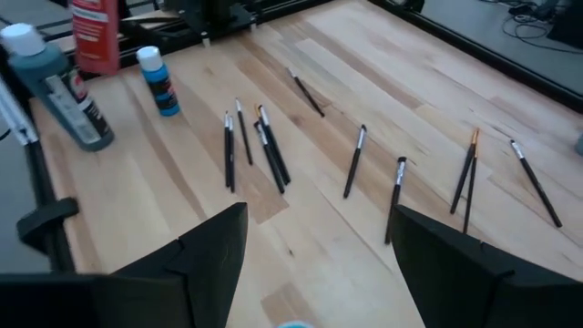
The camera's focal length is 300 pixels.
[request] If I push the bottle @ (46, 72) from its left side, will it move toward the centre or away from the centre of the photo?
[reply] toward the centre
[request] If the bottle @ (46, 72) were shoved sideways into the white cap @ (148, 56), which side of the bottle @ (46, 72) would take the hit, right or left, as the camera sees it?
[reply] right
[request] Which side of the white cap @ (148, 56) is its near side to the gripper, right or left, as the camera sees it?
[reply] right
